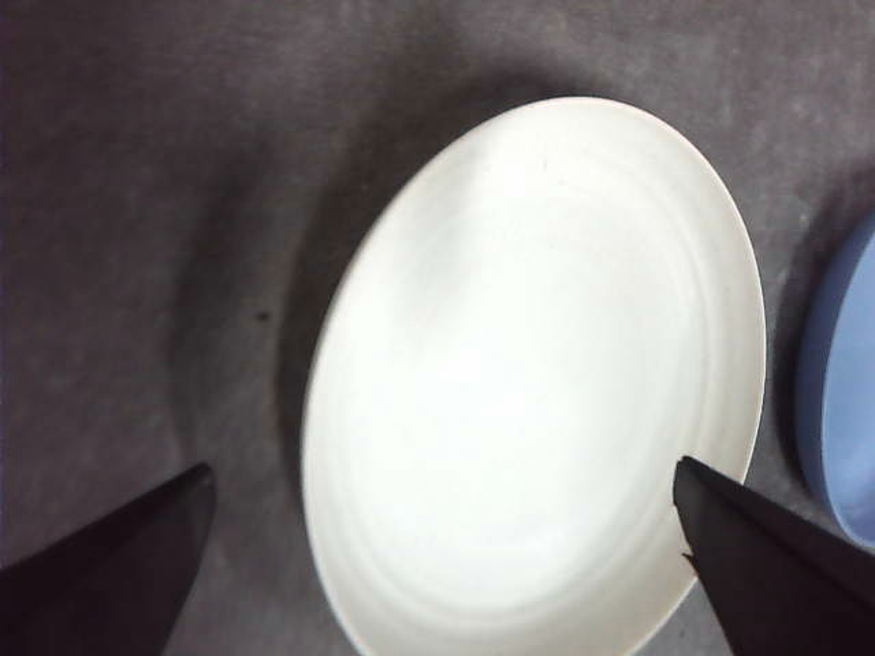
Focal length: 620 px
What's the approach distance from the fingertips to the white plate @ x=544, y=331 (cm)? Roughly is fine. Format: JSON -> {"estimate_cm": 11}
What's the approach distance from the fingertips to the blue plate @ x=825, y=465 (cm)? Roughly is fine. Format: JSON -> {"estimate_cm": 16}
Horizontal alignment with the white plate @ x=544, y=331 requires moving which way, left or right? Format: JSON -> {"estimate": "right"}
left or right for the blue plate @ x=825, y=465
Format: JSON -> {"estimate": "right"}
